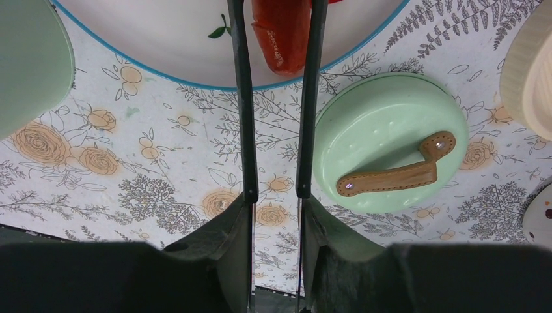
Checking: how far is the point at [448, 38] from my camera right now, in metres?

0.167 m

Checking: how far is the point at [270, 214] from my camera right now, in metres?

0.255 m

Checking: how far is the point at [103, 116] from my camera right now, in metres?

0.195 m

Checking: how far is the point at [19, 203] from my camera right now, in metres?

0.244 m

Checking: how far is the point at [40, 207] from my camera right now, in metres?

0.247 m

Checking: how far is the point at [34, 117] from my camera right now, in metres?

0.162 m

